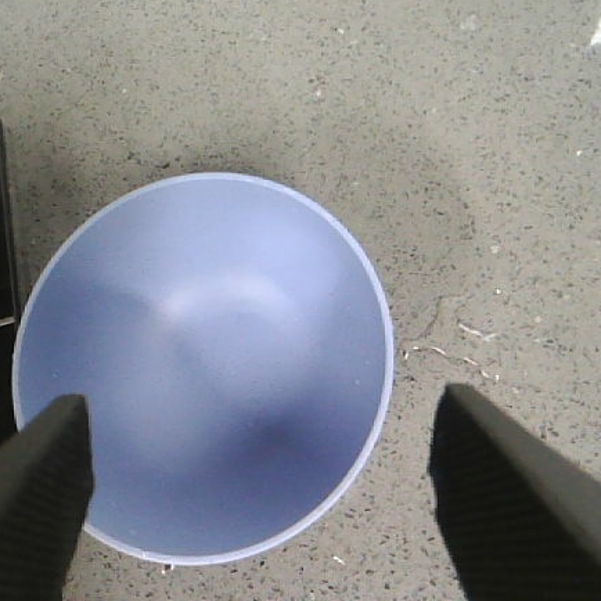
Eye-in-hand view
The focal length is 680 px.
What's the approach distance from the fingertips to the blue bowl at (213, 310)?
=> The blue bowl is 8.1 inches ahead.
Does the blue bowl appear on the left or right relative to the tool tip?
=> Going by the photo, left.
